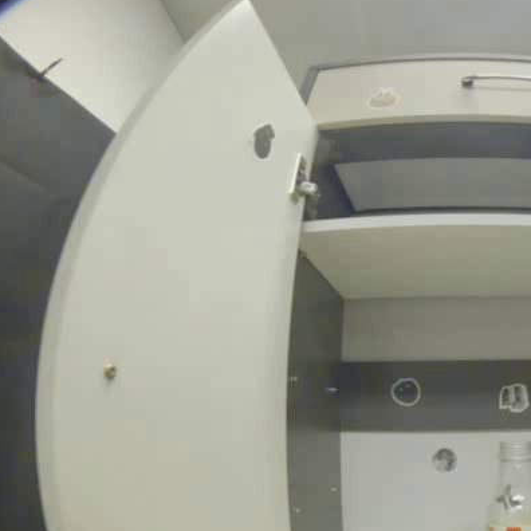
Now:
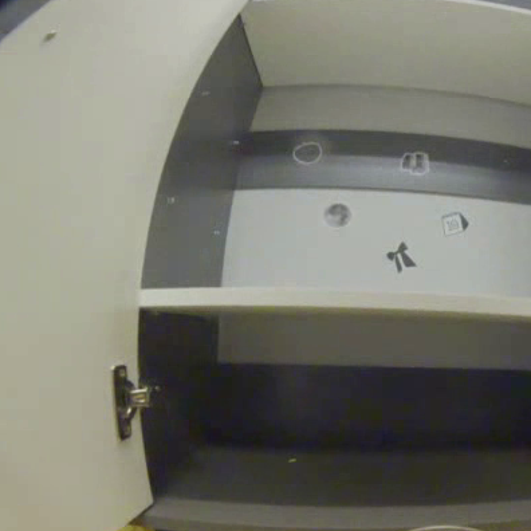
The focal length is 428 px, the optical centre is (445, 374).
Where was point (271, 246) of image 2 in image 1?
[385, 494]
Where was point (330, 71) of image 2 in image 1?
[410, 291]
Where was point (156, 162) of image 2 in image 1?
[272, 512]
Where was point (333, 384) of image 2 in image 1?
out of view
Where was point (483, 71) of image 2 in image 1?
out of view
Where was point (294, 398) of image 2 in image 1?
out of view
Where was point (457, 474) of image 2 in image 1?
out of view
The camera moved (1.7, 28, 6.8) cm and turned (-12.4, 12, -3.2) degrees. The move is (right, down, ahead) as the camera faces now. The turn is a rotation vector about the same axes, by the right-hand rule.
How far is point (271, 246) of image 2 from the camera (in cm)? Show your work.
Same point in image 1: (385, 494)
Lens distortion: too large to triangulate
Depth ≈ 58.6 cm
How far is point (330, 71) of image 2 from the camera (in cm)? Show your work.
Same point in image 1: (410, 291)
Lens distortion: too large to triangulate
Depth ≈ 52.7 cm
